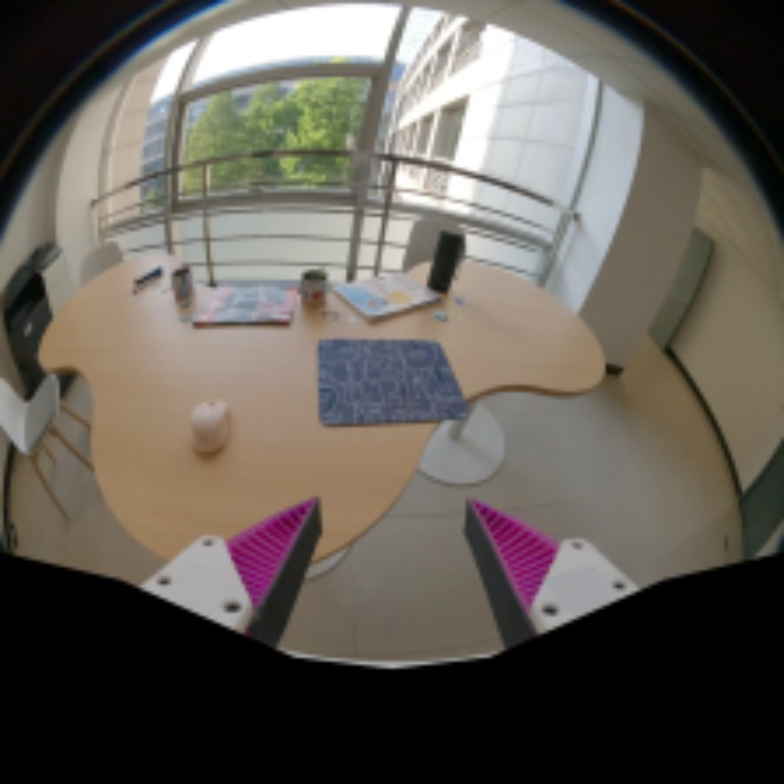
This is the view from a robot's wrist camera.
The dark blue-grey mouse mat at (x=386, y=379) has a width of 296mm.
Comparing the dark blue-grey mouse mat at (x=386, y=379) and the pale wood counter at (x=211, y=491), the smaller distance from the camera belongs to the pale wood counter.
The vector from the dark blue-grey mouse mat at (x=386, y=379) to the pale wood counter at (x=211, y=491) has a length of 410mm.
